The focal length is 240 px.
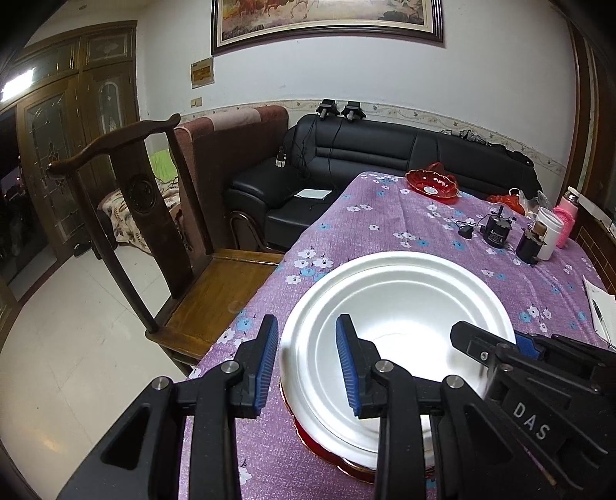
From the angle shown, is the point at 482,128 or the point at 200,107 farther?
the point at 200,107

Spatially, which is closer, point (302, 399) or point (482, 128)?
point (302, 399)

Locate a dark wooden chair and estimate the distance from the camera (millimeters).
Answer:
[162,239], 561 millimeters

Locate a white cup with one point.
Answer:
[549, 233]

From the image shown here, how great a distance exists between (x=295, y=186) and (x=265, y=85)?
1.01 metres

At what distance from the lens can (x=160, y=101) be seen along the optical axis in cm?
189.6

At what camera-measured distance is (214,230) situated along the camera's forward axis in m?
1.32

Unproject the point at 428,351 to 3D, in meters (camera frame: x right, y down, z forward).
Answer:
(0.085, 0.065, 0.142)

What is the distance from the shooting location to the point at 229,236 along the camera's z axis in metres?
1.44

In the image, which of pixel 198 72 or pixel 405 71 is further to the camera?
pixel 198 72

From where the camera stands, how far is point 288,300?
284mm

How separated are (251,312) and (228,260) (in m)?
0.56

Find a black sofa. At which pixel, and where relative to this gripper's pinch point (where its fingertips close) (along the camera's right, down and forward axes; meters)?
(385, 154), offset (0.488, -0.690, 1.191)

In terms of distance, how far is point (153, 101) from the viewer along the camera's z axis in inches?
75.56

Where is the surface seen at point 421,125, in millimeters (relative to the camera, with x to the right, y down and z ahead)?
(798, -938, 1328)

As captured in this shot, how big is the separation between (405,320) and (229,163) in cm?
132.2

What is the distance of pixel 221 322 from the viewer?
1.933 feet

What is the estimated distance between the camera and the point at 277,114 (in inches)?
58.55

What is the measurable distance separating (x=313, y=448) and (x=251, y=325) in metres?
0.16

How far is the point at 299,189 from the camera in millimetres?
1450
